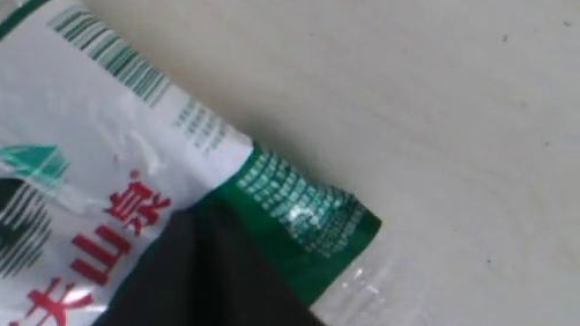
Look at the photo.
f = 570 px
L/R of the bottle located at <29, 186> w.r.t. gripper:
left
